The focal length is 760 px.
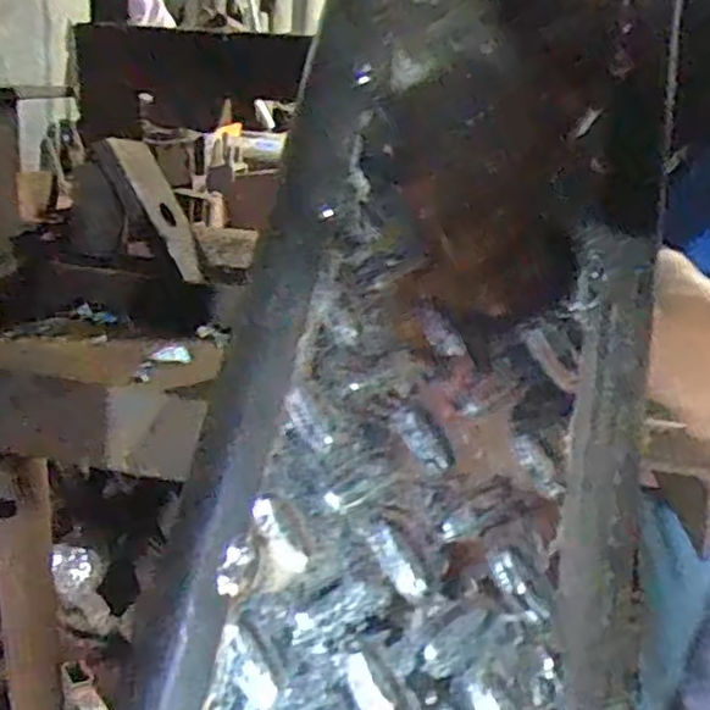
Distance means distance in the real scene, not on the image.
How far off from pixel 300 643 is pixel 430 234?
144 millimetres

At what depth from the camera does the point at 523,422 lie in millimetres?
246

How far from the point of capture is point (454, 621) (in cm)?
22.5

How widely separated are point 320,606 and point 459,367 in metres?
0.088

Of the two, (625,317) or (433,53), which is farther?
(433,53)

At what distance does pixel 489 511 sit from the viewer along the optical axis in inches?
9.33

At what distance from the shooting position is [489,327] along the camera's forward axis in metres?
0.257

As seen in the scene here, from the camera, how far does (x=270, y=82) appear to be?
0.658 meters

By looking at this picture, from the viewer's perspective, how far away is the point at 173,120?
68.1 centimetres

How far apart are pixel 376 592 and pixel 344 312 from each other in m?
0.091

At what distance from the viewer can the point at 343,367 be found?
25.1 cm

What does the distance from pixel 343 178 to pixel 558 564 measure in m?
0.150

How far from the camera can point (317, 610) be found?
8.88 inches

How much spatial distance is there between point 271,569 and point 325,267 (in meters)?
0.102

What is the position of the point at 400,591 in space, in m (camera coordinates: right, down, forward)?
(0.014, 0.071, 0.228)

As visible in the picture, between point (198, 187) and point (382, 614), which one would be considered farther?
point (198, 187)

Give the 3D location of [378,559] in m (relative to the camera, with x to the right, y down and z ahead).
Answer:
(0.007, 0.062, 0.231)

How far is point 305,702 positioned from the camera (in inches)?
8.55

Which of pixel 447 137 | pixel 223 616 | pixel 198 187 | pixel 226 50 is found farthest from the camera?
pixel 198 187

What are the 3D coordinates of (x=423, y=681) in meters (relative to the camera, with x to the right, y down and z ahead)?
(0.020, 0.095, 0.220)

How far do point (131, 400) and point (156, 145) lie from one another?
0.465m

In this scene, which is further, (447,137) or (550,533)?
(447,137)

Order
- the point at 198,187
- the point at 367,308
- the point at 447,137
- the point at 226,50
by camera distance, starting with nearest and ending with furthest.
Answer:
the point at 367,308, the point at 447,137, the point at 226,50, the point at 198,187
